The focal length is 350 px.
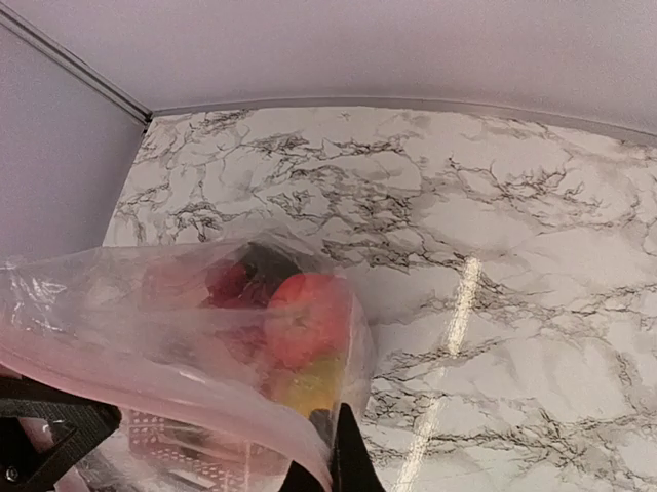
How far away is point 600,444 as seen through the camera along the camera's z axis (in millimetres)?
248

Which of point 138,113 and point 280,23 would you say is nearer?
point 280,23

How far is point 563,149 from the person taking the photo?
352 mm

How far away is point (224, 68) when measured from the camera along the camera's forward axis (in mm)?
526

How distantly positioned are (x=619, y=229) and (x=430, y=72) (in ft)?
0.99

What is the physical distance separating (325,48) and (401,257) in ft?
0.95

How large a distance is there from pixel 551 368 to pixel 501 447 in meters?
0.10

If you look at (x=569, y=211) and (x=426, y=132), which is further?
(x=426, y=132)

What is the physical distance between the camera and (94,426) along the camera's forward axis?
3.76 inches

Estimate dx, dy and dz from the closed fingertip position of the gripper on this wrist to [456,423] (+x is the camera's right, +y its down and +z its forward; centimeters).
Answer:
(14.3, 14.0, 23.0)

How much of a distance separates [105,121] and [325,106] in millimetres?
536

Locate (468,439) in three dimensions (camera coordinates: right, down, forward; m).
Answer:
(0.157, 0.207, 0.312)

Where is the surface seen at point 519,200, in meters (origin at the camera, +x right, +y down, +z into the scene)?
(0.229, -0.049, 0.361)

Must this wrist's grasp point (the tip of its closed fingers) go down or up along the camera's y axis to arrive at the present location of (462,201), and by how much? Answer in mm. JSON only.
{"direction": "up", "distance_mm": 100}

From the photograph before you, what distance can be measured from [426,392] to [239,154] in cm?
44.4

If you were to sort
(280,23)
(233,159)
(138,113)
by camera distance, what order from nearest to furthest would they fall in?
(280,23) < (233,159) < (138,113)

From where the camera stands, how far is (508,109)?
15.52 inches

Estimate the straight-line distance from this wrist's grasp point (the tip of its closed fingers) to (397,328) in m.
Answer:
0.30

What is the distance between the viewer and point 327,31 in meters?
0.39

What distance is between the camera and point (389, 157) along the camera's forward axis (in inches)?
17.48

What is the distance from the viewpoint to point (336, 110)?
19.74 inches

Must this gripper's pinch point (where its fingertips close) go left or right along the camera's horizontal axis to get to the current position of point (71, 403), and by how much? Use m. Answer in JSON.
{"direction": "left", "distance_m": 0.087}

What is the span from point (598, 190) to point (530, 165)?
0.09 metres

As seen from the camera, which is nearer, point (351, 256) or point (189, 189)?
point (351, 256)

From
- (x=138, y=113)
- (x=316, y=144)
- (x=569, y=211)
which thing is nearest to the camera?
(x=569, y=211)

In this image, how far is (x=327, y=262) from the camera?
16.83 inches

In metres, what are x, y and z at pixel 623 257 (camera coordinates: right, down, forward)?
(0.337, 0.017, 0.292)
